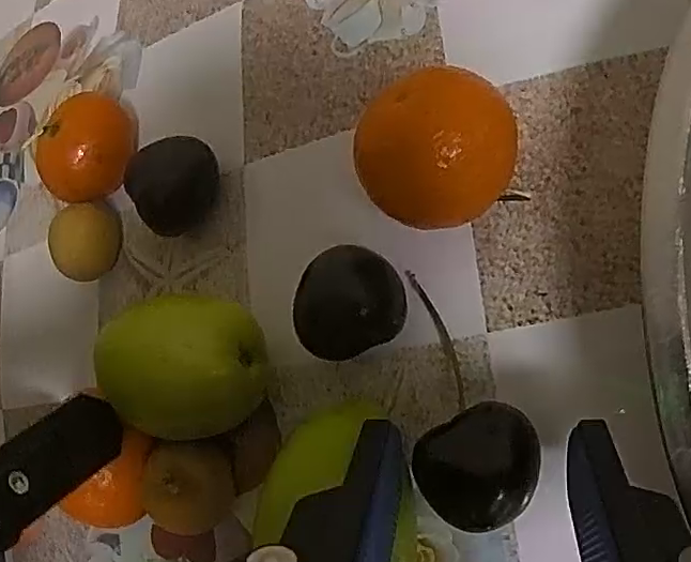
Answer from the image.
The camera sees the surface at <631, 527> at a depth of 80 mm.
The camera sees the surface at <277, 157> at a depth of 188 mm.
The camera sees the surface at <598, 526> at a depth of 87 mm.
